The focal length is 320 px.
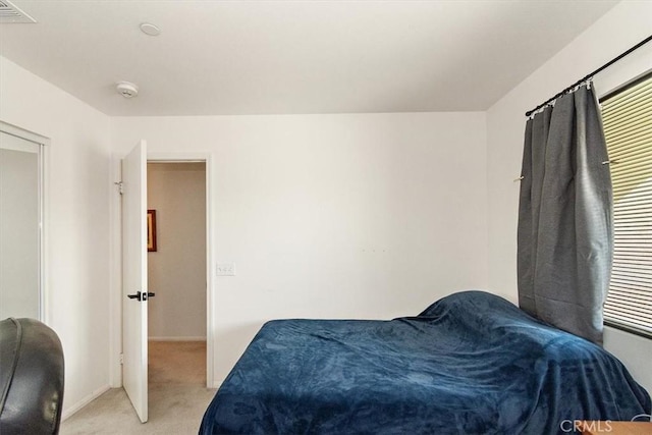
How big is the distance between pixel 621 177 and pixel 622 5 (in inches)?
32.2

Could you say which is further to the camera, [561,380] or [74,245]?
[74,245]

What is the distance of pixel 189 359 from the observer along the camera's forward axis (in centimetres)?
359

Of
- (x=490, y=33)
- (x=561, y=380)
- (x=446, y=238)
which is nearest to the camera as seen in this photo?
(x=561, y=380)

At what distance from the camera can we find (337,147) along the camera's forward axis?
2934 millimetres

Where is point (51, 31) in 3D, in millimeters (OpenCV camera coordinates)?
(-1482, -1006, 1709)

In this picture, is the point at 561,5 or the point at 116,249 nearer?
the point at 561,5

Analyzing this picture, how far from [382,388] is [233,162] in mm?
2256

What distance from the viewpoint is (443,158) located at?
291cm

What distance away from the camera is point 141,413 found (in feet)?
7.68

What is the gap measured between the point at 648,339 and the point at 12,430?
2270 mm

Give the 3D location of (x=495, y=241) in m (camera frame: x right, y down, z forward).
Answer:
(1.46, 0.21, 2.73)

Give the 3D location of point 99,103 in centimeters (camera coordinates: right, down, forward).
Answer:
(-192, -97, 268)

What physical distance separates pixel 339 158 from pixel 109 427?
275 cm

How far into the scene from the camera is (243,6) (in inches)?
60.1

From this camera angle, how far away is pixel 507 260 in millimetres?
2549

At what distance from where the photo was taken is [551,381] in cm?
145

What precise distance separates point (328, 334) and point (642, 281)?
69.3 inches

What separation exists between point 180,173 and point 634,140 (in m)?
4.41

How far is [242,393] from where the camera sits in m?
1.51

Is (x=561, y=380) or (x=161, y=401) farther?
(x=161, y=401)

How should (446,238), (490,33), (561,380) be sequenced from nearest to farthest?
(561,380), (490,33), (446,238)

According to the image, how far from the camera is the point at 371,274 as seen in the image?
9.52 feet
